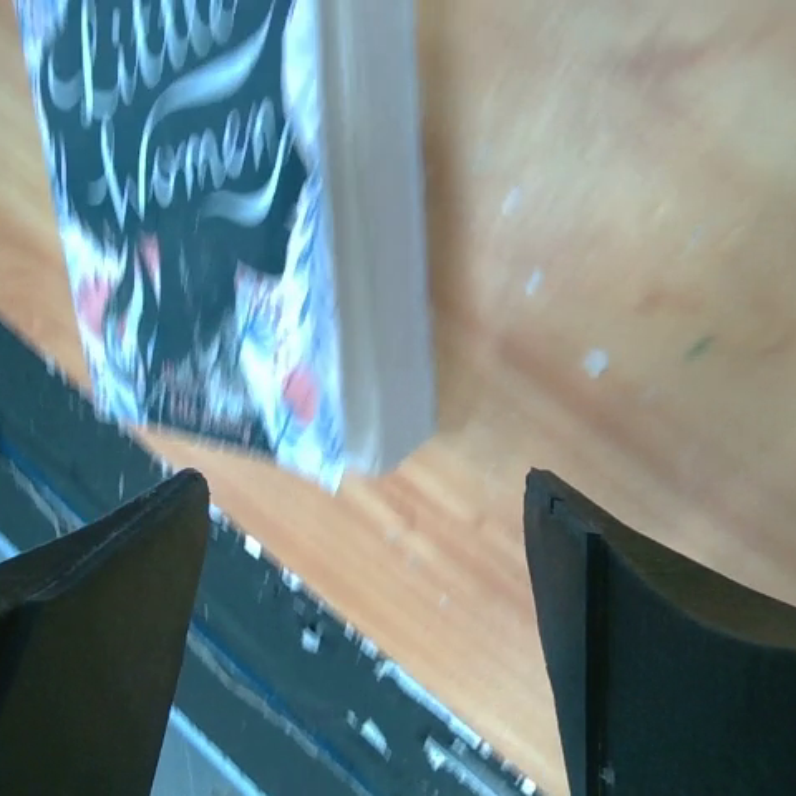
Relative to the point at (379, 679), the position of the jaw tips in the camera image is higher.
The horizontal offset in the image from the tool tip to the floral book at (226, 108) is 3.7 centimetres to the left.
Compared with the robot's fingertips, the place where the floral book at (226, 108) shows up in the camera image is higher.
